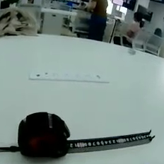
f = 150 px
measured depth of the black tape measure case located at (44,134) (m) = 0.222
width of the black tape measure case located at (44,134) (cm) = 8.6
